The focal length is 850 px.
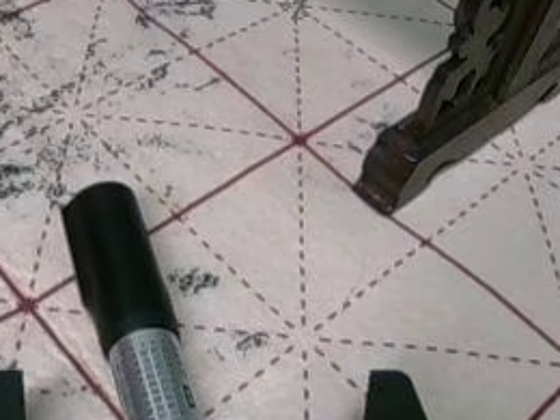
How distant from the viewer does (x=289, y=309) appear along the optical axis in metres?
0.23

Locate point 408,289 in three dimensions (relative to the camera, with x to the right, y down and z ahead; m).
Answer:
(0.033, 0.021, 0.237)

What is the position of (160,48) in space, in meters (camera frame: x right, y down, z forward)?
(-0.041, -0.055, 0.283)

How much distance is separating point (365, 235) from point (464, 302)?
31 mm

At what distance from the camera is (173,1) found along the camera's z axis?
0.990 ft

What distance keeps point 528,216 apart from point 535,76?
0.147 feet

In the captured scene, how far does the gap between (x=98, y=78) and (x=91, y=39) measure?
20 mm

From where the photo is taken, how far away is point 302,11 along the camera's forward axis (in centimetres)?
31.1

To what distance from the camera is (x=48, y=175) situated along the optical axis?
0.24 metres

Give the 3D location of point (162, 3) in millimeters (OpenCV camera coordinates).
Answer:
(-42, -75, 300)

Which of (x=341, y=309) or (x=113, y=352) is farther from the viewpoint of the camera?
(x=341, y=309)

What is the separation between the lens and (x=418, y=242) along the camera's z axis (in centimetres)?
24.8

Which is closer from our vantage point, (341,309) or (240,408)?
(240,408)

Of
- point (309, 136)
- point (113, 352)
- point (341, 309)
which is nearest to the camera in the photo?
point (113, 352)

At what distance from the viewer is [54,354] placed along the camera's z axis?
204 millimetres

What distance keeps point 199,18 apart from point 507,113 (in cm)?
10.8

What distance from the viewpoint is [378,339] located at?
225 mm

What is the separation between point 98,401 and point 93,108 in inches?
3.89

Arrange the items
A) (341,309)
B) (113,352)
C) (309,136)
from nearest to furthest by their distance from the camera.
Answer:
(113,352) < (341,309) < (309,136)

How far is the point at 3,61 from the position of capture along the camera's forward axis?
26.6 centimetres

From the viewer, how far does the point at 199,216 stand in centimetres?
24.0

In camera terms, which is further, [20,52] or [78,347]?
[20,52]

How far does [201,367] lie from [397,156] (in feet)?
0.27
